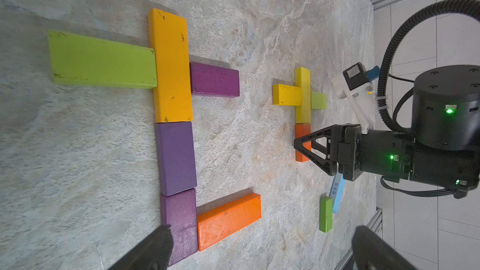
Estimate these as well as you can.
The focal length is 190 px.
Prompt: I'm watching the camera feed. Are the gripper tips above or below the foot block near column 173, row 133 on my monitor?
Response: In the image, the gripper tips are below the foot block near column 173, row 133.

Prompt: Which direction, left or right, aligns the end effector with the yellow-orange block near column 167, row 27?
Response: I'd say left.

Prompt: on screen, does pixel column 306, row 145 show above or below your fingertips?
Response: Pixel column 306, row 145 appears above the fingertips in the 2D image.

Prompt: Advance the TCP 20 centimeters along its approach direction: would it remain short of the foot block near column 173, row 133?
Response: no

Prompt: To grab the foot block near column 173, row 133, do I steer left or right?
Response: Confirmed: left.

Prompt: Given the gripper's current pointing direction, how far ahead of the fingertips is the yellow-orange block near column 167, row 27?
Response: About 120 millimeters along the axis.

